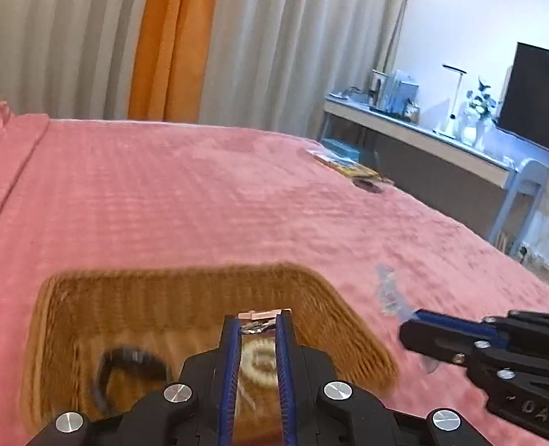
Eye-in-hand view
Query: Is the point at <362, 49> farther from the camera than the point at <494, 23>? (yes/no)
Result: Yes.
Query: So how far away from us is the point at <379, 143> in this picture in m? A rough figure will do.
Result: 2.3
Query: Which is farther out, the point at <148, 23> or the point at <388, 7>?
Result: point at <388, 7>
Query: please estimate depth for the point at <136, 52>
Measure in m. A rough figure will do.
Result: 1.6
Query: Based on this photo, what's the distance between the point at <379, 143> and the point at <148, 23> in m? A rough figure will do.
Result: 1.7
Query: need distance the point at <494, 23> to the point at <388, 7>
Measure in m. A rough figure will do.
Result: 0.9
